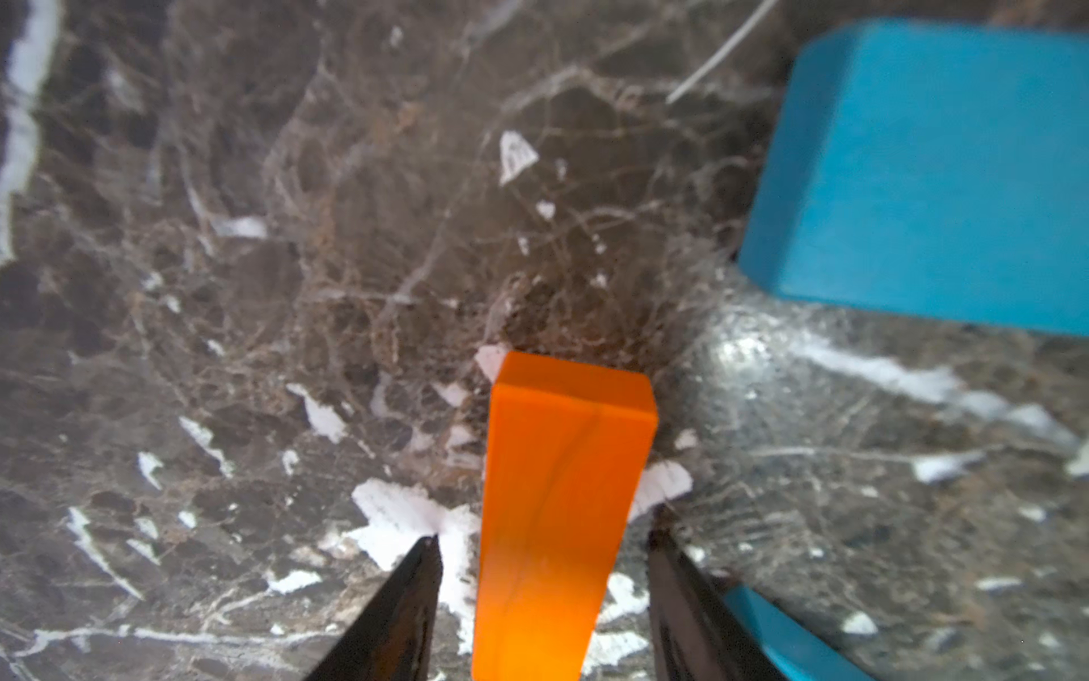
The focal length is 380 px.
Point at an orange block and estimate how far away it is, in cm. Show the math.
Position in the image: (569, 516)
Edges: (483, 515), (624, 526)
Size in pixels = √((624 − 483)² + (526 − 515)²) = 141 px
True size ≈ 2.9 cm
Distance = focal length × true size ÷ size in pixels = 380 × 2.9 ÷ 141 = 7.8 cm
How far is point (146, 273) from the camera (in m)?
0.080
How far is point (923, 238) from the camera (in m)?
0.045
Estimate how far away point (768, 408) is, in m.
0.075
